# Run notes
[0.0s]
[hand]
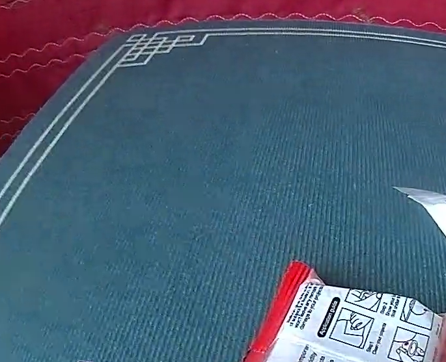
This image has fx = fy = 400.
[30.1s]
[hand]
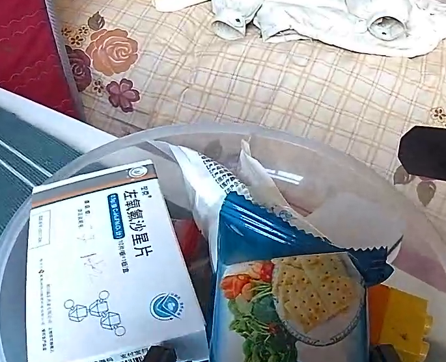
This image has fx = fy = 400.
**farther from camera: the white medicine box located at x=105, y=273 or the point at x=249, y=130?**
point at x=249, y=130

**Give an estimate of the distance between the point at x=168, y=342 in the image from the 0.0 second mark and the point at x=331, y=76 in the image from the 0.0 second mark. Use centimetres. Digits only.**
22

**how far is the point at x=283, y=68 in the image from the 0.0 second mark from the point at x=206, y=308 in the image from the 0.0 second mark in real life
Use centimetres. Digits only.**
20

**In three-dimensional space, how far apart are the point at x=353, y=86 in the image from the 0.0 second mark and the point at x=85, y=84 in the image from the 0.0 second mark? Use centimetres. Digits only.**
21

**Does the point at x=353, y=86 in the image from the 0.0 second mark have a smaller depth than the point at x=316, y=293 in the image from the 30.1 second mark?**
no

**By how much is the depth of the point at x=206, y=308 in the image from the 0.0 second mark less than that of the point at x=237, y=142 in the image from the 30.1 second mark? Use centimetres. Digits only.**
11

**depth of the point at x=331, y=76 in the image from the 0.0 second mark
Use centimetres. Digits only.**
28

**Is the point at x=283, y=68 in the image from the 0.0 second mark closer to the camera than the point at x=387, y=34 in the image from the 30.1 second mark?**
yes

